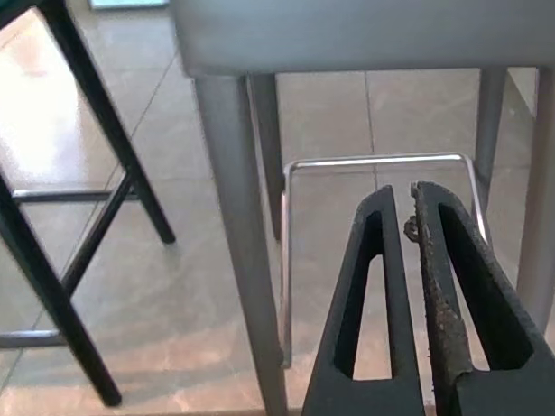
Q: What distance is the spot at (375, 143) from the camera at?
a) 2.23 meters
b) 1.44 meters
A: b)
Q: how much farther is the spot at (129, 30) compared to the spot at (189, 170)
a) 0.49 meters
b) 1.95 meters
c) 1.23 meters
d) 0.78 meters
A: d)
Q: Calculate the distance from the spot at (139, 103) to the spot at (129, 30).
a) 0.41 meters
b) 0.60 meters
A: b)
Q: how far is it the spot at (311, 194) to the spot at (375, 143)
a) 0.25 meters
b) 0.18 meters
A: a)
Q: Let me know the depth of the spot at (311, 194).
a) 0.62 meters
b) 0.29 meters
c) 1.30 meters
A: c)
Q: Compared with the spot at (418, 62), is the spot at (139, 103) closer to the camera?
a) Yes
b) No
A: b)
